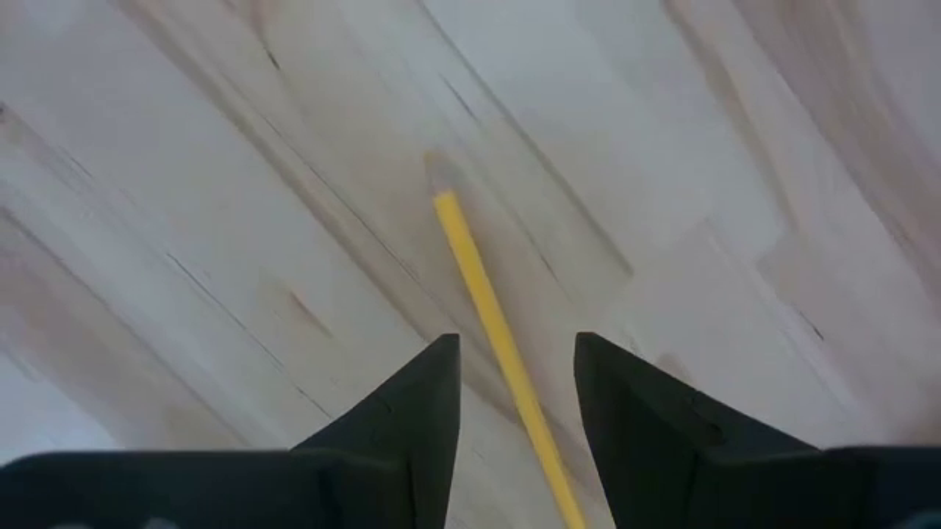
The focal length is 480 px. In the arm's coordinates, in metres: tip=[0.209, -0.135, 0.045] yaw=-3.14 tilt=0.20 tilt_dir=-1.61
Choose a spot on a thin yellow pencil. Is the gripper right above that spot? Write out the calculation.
Thin yellow pencil: at (493, 326)
Spot straight below the gripper: (499, 291)
Error right in the picture: about -0.002 m
Error up in the picture: about -0.012 m
Picture right, in the arm's axes = (cos(yaw), sin(yaw)) = (cos(-3.14), sin(-3.14)) = (-1.000, -0.002)
Picture up, in the arm's axes = (-sin(yaw), cos(yaw)) = (0.002, -1.000)
Move = error right * picture right + error up * picture up = -0.002 * (-1.000, -0.002) + (-0.012) * (0.002, -1.000) = (0.002, 0.012) m
Goal = tip + move = (0.209, -0.135) + (0.002, 0.012) = (0.211, -0.123) m
Length of the move = sqrt(0.002^2 + 0.012^2) = 0.012 m
Lined up (within 0.02 m)? 0.012 < 0.02, so yes
